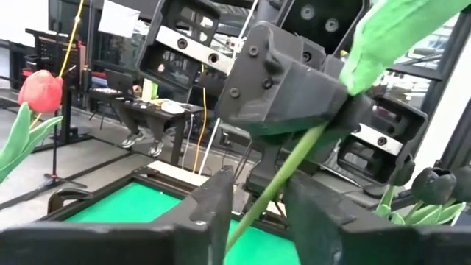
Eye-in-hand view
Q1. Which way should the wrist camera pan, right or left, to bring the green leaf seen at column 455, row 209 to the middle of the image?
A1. right

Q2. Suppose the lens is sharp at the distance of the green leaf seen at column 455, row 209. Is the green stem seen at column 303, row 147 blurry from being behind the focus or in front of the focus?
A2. in front of the focus

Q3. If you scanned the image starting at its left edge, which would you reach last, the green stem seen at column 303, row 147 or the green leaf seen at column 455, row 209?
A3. the green leaf

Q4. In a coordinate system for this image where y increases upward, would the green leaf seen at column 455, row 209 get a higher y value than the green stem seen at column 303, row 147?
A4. no

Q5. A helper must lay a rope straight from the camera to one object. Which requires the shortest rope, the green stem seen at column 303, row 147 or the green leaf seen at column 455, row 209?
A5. the green stem

